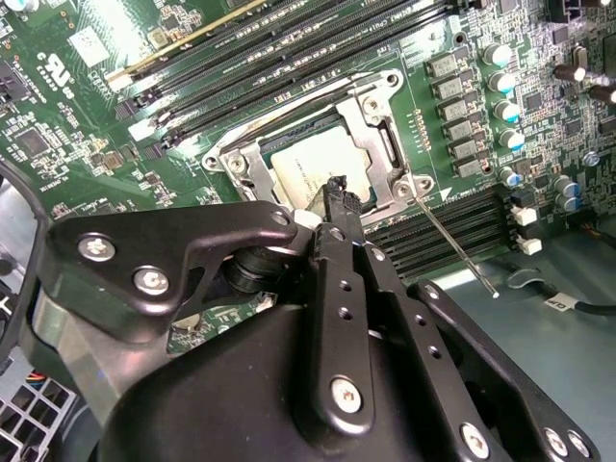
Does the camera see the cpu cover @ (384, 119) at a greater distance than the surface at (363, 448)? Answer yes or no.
Yes.
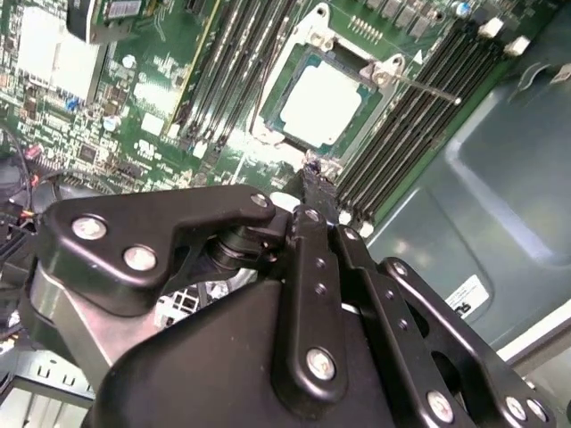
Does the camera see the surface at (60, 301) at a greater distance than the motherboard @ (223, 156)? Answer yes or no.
No.
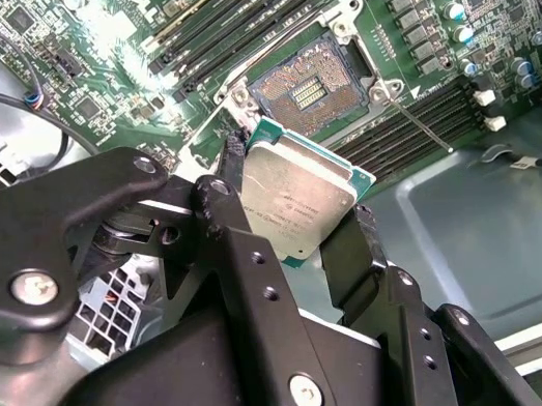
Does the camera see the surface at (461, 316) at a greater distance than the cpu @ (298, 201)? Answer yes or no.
No.
